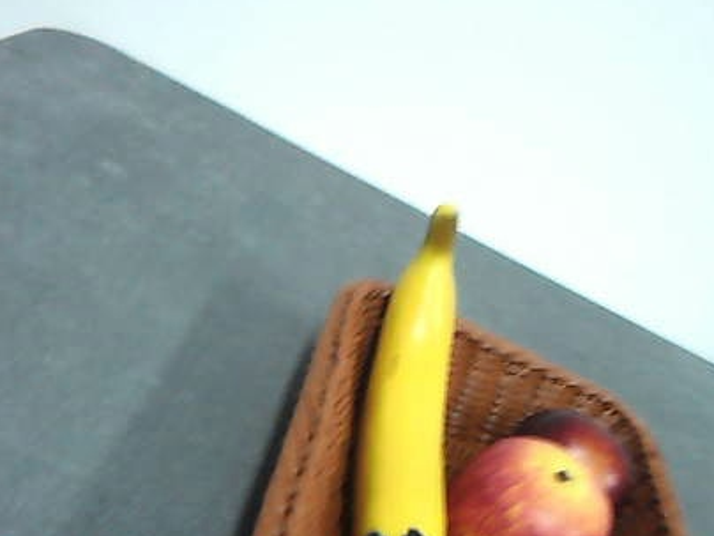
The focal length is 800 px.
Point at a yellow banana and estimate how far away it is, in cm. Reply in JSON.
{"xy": [400, 489], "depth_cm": 32.1}
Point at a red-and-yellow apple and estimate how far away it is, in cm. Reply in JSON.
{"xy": [529, 506], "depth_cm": 32.3}
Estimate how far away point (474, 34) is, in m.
0.66
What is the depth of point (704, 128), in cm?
69.0
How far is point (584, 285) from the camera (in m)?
0.78
